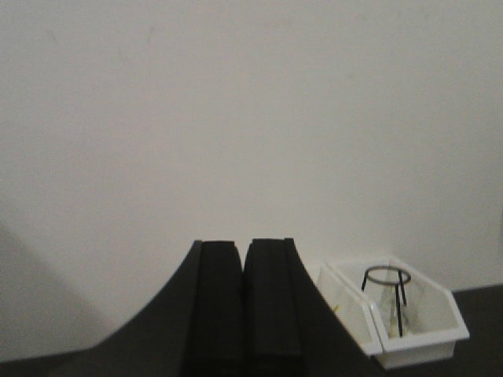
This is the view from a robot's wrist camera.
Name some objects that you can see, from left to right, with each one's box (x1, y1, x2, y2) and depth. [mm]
- white plastic bin: [317, 266, 383, 356], 688 mm
- white plastic bin: [330, 256, 469, 369], 697 mm
- black wire stand: [362, 265, 411, 337], 739 mm

